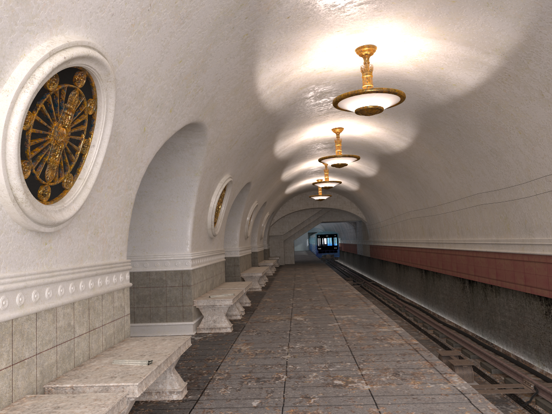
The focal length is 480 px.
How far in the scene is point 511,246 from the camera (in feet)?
28.9

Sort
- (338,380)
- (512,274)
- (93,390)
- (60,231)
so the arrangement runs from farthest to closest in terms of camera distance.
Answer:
(512,274) > (338,380) > (60,231) > (93,390)

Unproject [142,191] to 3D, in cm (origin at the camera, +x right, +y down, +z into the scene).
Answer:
(-202, -23, 723)

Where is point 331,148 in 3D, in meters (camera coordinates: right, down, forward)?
(1.64, -1.72, 14.03)

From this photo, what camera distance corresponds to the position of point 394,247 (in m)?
19.5

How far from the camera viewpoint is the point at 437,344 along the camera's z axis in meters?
10.9

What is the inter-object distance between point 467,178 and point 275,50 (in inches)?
234

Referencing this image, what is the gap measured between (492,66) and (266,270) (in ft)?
32.8

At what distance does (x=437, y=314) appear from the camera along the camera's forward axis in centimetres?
1396

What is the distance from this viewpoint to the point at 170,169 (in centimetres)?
701

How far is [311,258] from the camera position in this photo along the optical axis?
35.4m

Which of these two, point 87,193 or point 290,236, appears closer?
point 87,193

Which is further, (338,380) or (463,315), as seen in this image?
(463,315)

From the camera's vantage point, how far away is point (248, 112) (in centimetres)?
732

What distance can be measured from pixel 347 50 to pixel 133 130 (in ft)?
12.3

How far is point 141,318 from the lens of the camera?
727 centimetres

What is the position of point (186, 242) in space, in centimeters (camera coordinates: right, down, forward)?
(-138, 54, 733)

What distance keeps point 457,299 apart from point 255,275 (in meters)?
5.36

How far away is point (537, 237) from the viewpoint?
7865 mm

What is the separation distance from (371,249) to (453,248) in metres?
13.7

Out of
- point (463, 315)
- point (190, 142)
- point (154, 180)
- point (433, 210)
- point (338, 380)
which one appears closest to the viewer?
point (338, 380)

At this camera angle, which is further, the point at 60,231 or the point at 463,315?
the point at 463,315

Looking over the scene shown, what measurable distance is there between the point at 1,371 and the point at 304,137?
383 inches
